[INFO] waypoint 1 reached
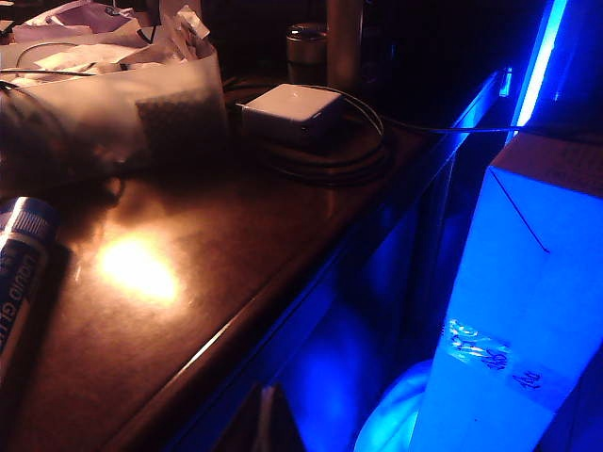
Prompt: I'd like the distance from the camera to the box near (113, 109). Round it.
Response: 14 inches

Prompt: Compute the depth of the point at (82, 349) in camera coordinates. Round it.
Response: 9 inches

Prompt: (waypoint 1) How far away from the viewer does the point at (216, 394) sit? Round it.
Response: 9 inches

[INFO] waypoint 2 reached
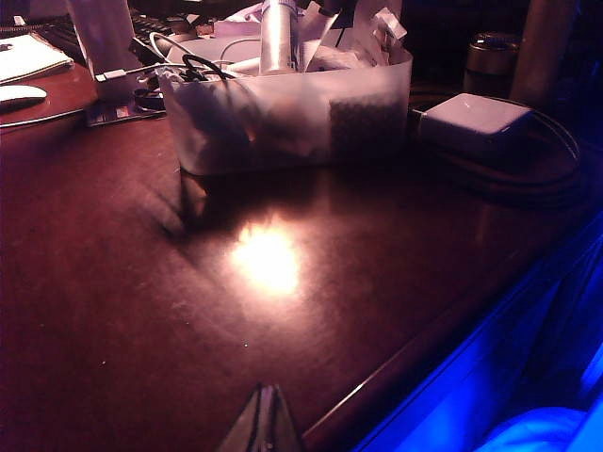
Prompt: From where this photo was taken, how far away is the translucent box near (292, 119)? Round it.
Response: 15 inches

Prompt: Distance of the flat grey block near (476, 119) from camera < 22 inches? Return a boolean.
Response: true

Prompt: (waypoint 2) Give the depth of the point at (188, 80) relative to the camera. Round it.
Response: 14 inches

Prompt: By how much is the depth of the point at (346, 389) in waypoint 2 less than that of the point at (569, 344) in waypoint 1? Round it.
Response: 5 inches

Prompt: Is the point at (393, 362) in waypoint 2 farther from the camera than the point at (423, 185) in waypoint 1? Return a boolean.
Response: false

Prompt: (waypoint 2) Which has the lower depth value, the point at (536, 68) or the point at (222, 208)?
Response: the point at (222, 208)

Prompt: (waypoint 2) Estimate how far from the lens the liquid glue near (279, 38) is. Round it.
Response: 16 inches

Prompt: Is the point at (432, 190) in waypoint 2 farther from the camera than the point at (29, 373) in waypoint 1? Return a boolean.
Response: true

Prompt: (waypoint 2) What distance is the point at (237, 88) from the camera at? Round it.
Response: 14 inches

